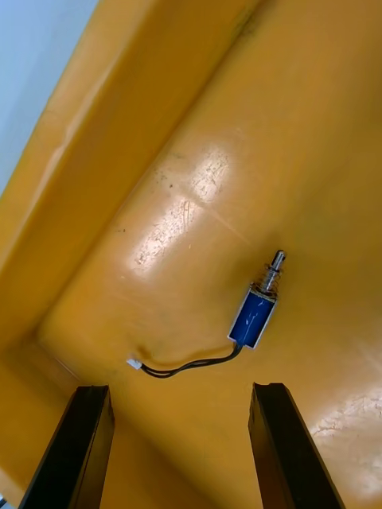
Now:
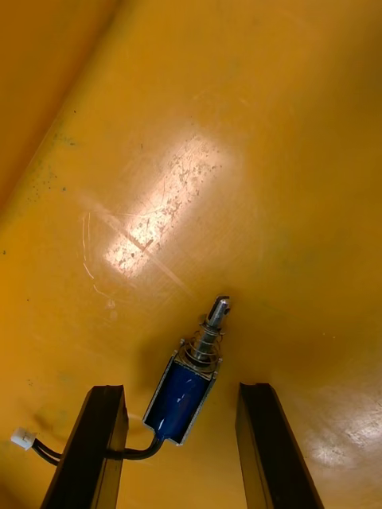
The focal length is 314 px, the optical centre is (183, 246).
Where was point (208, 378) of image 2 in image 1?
[273, 301]
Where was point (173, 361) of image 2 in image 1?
[250, 292]
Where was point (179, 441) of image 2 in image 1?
[252, 346]
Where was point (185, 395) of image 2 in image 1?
[258, 314]
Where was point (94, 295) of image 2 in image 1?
[189, 256]
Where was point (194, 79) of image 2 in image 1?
[261, 116]
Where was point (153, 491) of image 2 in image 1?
[226, 395]
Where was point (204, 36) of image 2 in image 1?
[268, 91]
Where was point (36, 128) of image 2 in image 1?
[157, 148]
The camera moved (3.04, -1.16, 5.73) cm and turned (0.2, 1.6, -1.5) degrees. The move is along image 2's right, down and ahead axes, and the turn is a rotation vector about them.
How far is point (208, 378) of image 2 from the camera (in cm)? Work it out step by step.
Match in image 1: (273, 301)
Lens distortion: small
Without the rotation = (273, 301) rotated by (-0.2, -1.6, 1.5) degrees = (262, 304)
Disparity in y = 304 - 378 = -74 px
Pixels from centre = 304 - 246 = 58 px
Depth = (focal length × move down - pixels from centre × move ahead) / disparity = (314 × (-1.16) - 58 × 5.73) / (-74) = (-364.24 - 332.34) / (-74) = -696.58 / (-74) = 9.4 cm
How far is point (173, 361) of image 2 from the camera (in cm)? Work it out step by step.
Match in image 1: (250, 292)
Lens distortion: small
Without the rotation = (250, 292) rotated by (-0.2, -1.6, 1.5) degrees = (240, 294)
Disparity in x = 240 - 173 = 67 px
Pixels from centre = 240 - 183 = 57 px
Depth = (focal length × move right - pixels from centre × move ahead) / disparity = (314 × 3.04 - 57 × 5.73) / 67 = (954.56 - 326.61) / 67 = 627.95 / 67 = 9.4 cm
